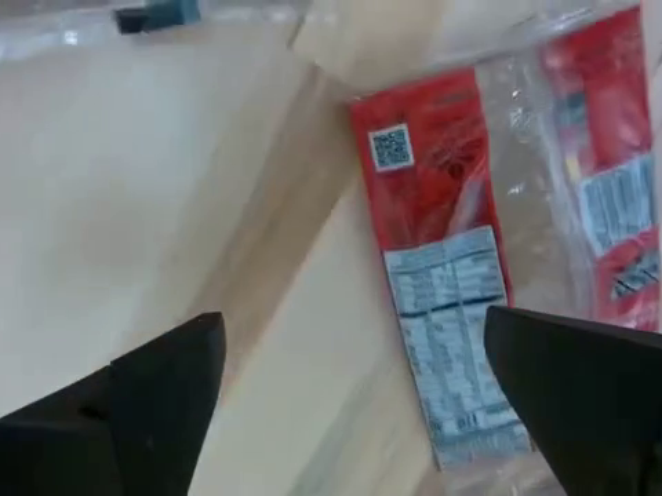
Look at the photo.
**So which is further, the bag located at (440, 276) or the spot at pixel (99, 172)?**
The bag located at (440, 276)

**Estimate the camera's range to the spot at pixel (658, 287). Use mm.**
About 178 millimetres

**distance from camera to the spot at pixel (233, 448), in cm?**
About 15.5 centimetres

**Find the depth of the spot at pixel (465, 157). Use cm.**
About 15.0 centimetres

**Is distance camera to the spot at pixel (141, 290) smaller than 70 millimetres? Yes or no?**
No

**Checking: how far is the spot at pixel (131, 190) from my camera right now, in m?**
About 0.132 metres

